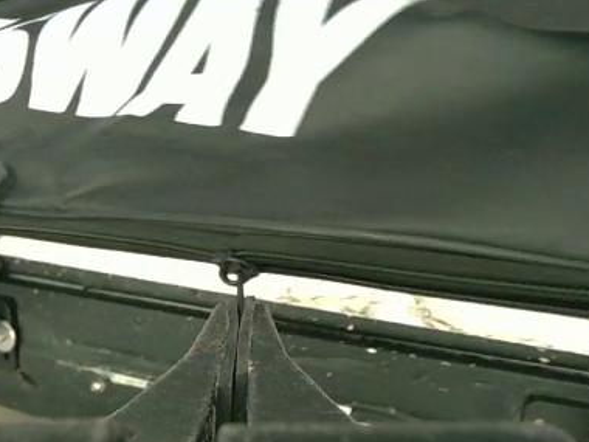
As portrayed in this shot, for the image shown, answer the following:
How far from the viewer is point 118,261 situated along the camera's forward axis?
1.511 ft

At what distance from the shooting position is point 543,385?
365 millimetres

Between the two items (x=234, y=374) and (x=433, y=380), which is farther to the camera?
(x=433, y=380)

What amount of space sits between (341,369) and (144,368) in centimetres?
16.4

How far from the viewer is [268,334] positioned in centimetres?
12.1

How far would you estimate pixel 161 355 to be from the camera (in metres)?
0.47

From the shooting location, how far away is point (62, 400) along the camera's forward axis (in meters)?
0.51

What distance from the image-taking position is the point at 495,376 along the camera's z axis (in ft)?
1.23

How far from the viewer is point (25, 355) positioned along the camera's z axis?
1.703ft

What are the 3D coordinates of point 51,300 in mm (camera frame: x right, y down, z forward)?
(-203, 66, 498)

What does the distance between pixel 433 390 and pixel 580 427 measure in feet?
0.28

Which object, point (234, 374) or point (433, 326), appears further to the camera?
point (433, 326)

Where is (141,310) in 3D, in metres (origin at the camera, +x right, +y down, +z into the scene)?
(-0.118, 0.070, 0.465)

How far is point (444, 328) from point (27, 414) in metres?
0.39

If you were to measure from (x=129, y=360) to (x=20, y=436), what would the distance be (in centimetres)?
47.3

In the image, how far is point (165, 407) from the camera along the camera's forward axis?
8.4 centimetres

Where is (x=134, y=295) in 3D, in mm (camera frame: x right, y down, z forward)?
(-124, 58, 464)

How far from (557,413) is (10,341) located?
435 mm

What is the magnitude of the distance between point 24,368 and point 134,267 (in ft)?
0.54

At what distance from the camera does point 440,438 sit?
0.111ft
